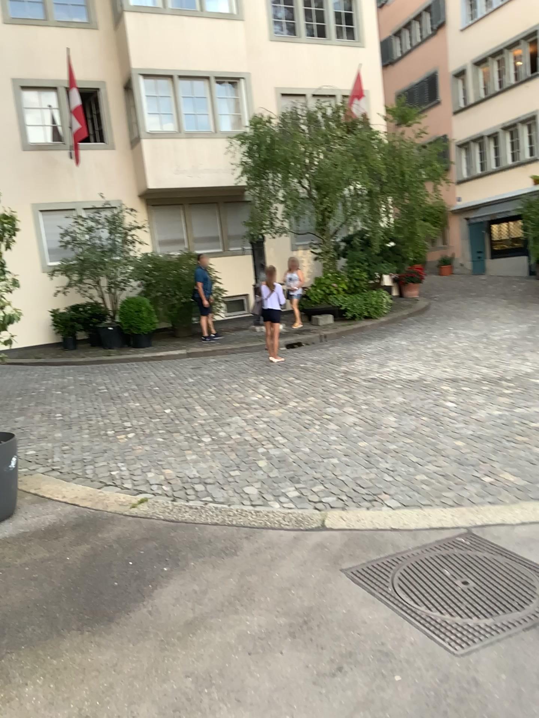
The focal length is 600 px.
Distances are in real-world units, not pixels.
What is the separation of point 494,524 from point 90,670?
231 cm

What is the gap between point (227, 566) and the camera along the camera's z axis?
3.12 m

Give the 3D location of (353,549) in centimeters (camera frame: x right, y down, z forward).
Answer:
(45, 105, 324)

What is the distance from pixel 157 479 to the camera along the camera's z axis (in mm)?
4602

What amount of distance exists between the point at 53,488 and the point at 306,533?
2.12 m

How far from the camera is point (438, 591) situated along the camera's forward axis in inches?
107

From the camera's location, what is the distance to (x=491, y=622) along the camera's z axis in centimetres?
245

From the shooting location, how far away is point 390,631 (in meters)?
2.43

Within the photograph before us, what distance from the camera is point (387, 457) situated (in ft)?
15.6

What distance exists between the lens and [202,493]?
4.28m

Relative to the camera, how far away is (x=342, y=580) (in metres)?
2.89

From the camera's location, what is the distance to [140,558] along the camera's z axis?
10.8ft

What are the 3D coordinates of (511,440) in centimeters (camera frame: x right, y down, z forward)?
(195, 68, 484)

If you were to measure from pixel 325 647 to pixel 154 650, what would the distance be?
2.25 feet

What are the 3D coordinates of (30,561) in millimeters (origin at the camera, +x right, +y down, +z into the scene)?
(-1338, 1141, 3336)

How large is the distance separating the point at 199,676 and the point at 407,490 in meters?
2.22
